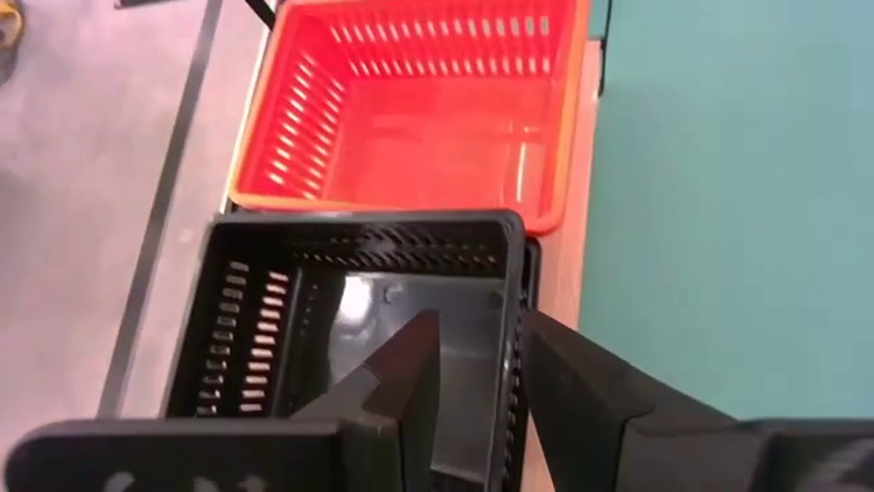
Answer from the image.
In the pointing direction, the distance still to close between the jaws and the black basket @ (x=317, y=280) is 12.8 centimeters.
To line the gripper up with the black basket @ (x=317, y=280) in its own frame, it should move 7.9 centimeters to the left and 4.4 centimeters down.
